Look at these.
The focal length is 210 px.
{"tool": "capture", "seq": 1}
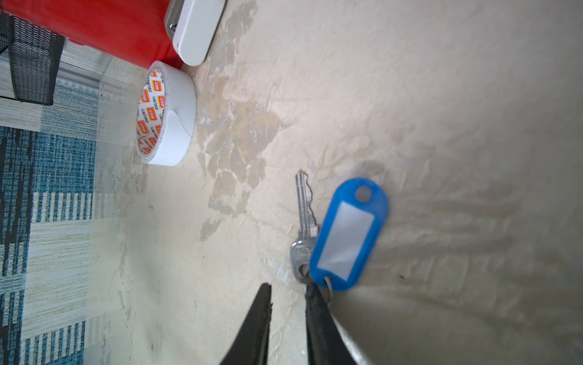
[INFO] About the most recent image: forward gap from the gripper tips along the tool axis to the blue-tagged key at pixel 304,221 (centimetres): 2.5
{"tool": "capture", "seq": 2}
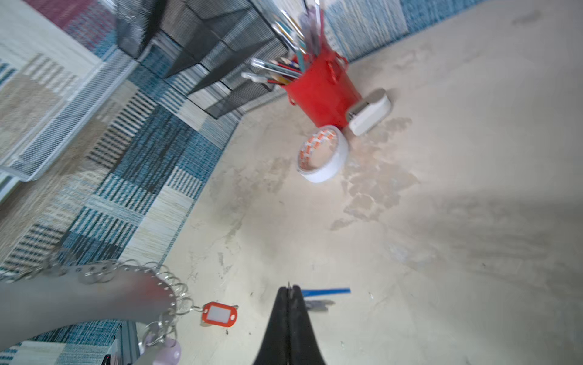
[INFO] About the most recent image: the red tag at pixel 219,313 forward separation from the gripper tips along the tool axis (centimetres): 10.2
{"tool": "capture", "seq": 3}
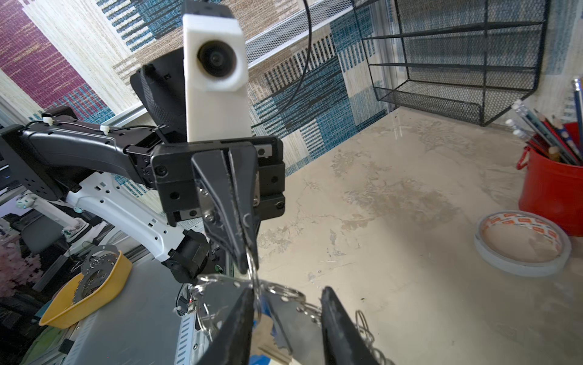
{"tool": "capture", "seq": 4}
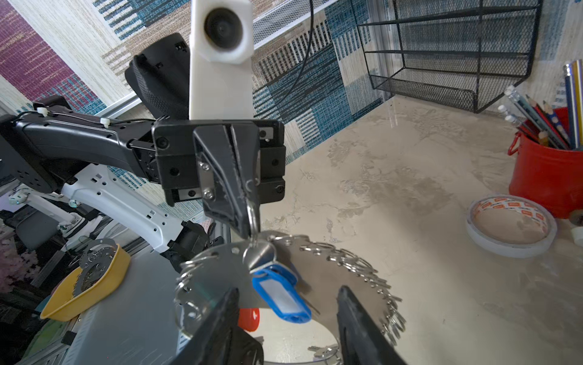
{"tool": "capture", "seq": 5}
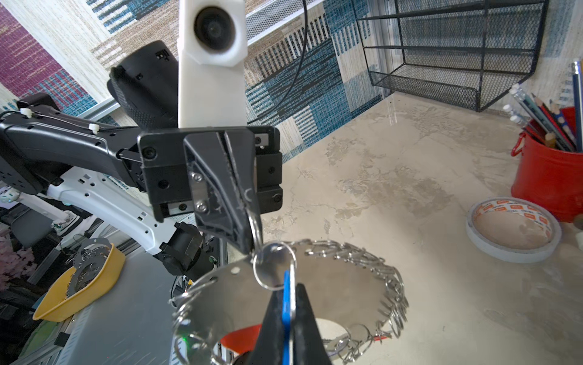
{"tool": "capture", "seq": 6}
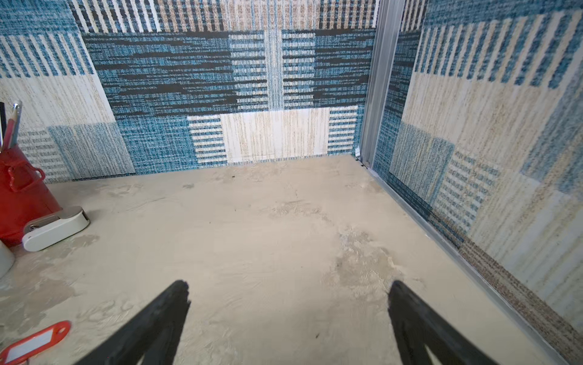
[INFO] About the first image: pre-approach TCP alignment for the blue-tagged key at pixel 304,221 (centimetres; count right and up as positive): 1.0, 2.1
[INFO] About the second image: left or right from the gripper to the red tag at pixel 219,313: left
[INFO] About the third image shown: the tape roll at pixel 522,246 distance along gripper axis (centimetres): 16.2
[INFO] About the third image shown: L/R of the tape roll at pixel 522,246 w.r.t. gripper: right
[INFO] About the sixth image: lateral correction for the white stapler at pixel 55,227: left
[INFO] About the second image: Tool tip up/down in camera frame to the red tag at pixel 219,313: down
